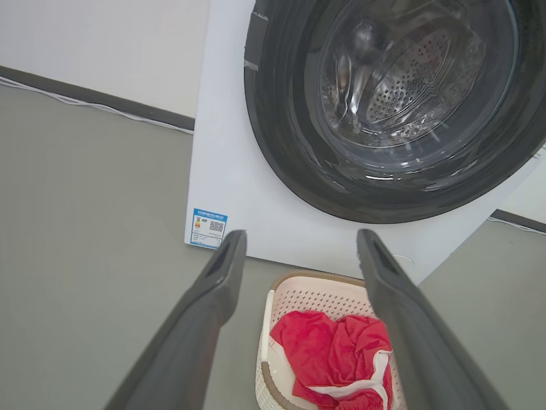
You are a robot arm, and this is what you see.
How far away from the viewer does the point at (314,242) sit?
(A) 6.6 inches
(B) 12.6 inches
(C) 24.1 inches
(C) 24.1 inches
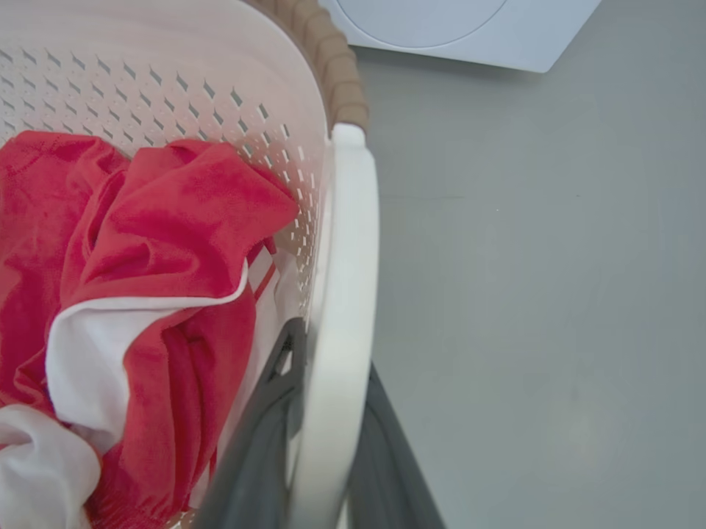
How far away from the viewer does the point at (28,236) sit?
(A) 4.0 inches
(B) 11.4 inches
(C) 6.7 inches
(C) 6.7 inches
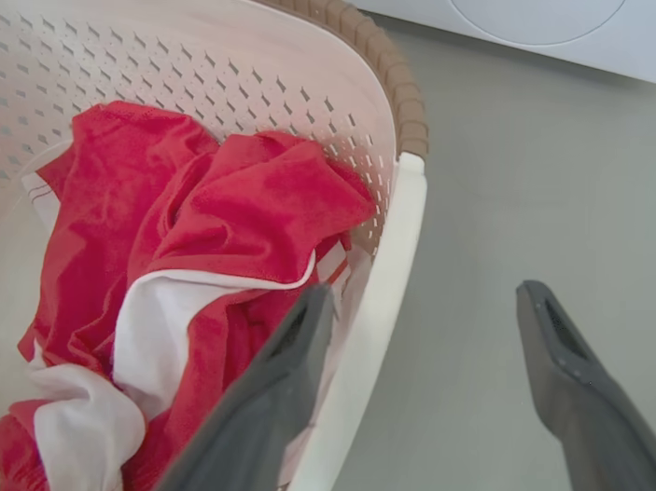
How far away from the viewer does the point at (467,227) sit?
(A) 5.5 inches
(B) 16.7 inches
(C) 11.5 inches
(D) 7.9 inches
(C) 11.5 inches
